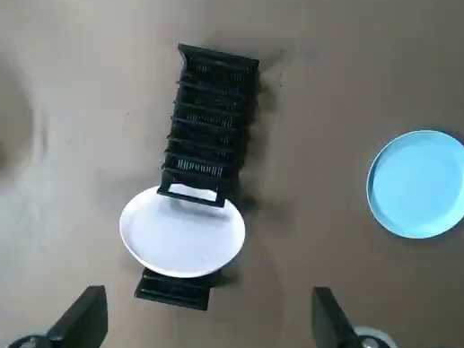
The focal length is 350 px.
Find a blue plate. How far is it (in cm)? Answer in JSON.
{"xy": [422, 178], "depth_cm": 59.0}
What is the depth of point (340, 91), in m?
0.576
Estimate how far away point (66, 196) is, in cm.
61.0
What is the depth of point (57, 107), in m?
0.587
